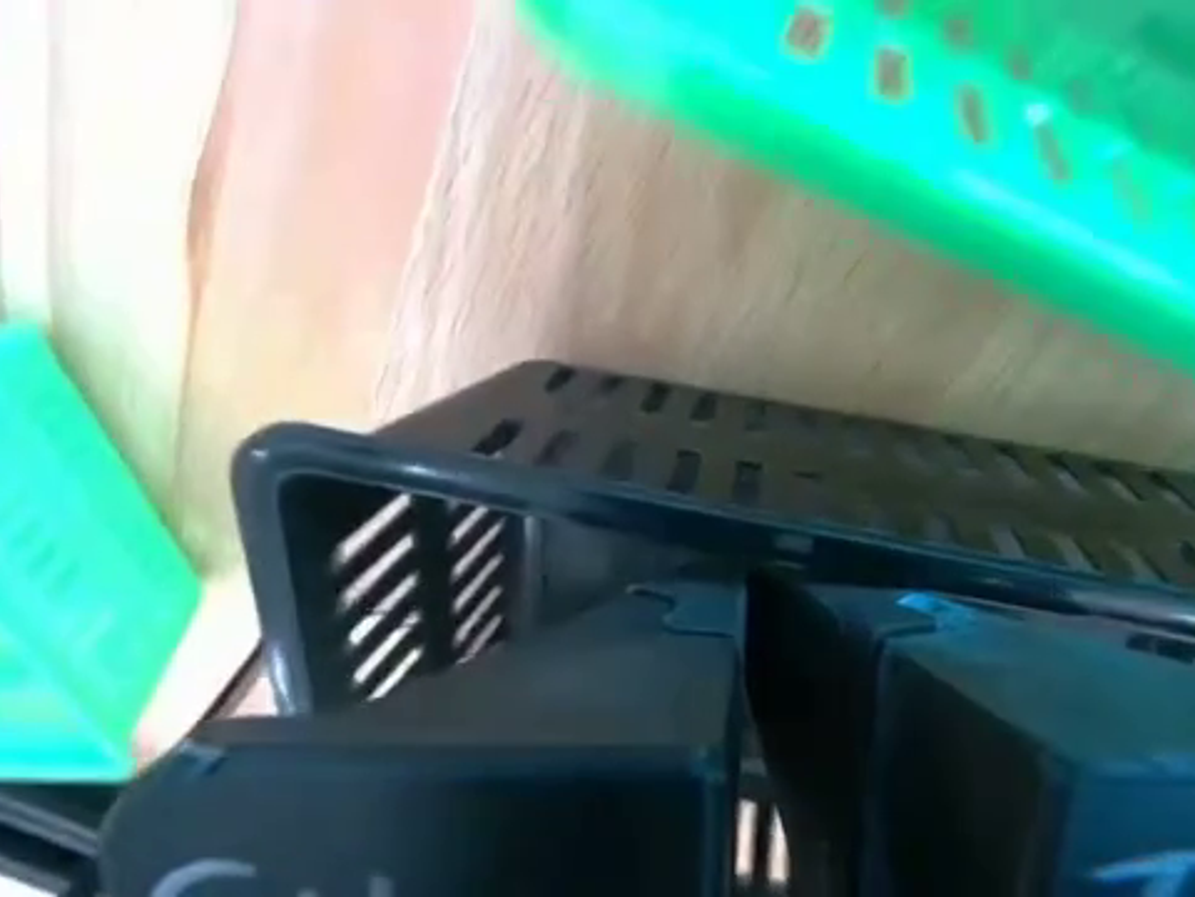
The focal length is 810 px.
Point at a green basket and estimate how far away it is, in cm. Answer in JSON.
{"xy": [26, 581], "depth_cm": 16.6}
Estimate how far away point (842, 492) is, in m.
0.11
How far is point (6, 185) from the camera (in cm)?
18.2
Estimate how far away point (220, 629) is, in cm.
24.4
